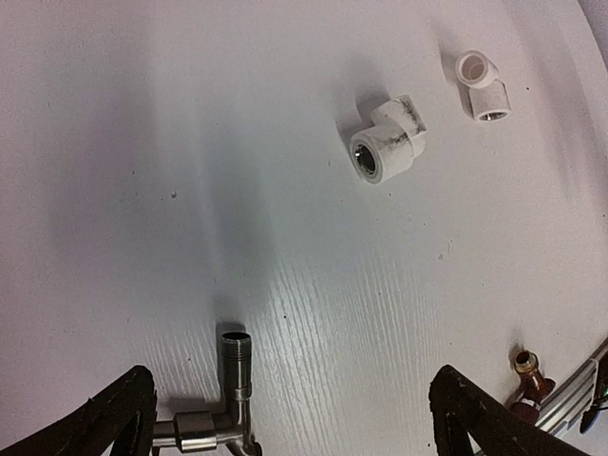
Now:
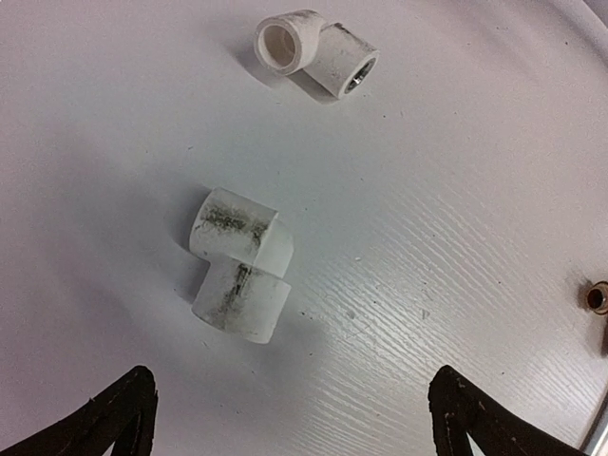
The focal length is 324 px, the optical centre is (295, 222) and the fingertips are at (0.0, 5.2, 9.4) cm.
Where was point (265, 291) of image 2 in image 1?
[406, 154]
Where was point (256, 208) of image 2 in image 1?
[422, 120]
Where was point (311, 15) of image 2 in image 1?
[495, 69]
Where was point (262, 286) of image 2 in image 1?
[407, 150]
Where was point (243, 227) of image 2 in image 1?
[415, 120]
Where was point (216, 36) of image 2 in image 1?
[438, 33]
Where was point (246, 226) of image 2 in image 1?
[417, 121]
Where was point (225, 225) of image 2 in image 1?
[408, 112]
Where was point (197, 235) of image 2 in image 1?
[391, 104]
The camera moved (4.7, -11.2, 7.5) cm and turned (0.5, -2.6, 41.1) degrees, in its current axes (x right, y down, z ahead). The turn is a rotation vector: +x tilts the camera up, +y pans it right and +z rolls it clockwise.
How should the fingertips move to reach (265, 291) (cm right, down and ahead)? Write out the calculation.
In image 1: (406, 154)
Lens distortion: small
Corrected for the turn = (406, 154) rotated by (-0.5, 2.6, -41.1) degrees = (349, 94)
Shift in y = 94 − 291 = -197 px
Pixels from centre = 94 − 222 = -128 px
Depth = (focal length × move down − pixels from centre × move ahead) ÷ shift = (324 × (-11.2) − (-128) × 7.5) ÷ (-197) = (-3628.8 − (-960)) ÷ (-197) = -2668.8 ÷ (-197) = 13.5 cm
Right of the camera = (x − centre x) × depth ÷ focal length = (265 − 295) × 13.5 ÷ 324 = -1.2 cm
Down from the camera = (y − centre y) × depth ÷ focal length = (291 − 222) × 13.5 ÷ 324 = 2.9 cm
Offset = (right, down, depth) − fingertips = (-1.2, 2.9, 13.5) − (0.0, 5.2, 9.4) = (-1.2, -2.3, 4.1) cm
Between the fingers? no
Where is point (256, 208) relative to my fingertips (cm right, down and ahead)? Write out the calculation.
In image 1: (422, 120)
Lens distortion: too large to triangulate
Estimated depth ≈ 13.8 cm
Right of the camera = (x − centre x) × depth ÷ focal length = (256 − 295) × 13.8 ÷ 324 = -1.7 cm
Down from the camera = (y − centre y) × depth ÷ focal length = (208 − 222) × 13.8 ÷ 324 = -0.6 cm
Offset = (right, down, depth) − fingertips = (-1.7, -0.6, 13.8) − (0.0, 5.2, 9.4) = (-1.7, -5.8, 4.4) cm
Between the fingers? no
